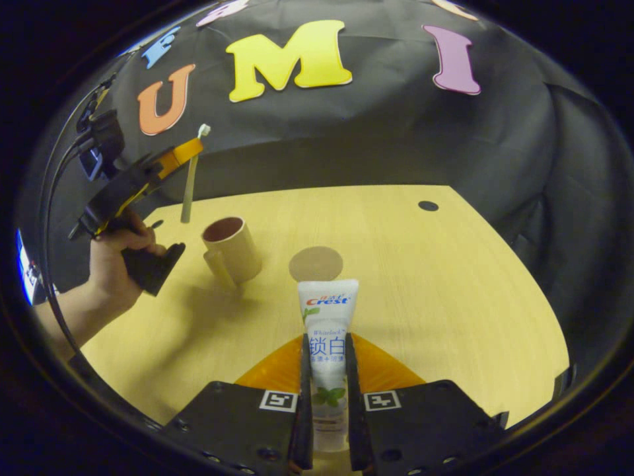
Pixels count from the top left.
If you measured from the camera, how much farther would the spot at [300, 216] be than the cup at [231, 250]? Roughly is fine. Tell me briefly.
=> It's 20 cm deeper.
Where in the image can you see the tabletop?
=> [436, 297]
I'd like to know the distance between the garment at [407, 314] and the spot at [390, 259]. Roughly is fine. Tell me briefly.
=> I can't find the garment in this picture.
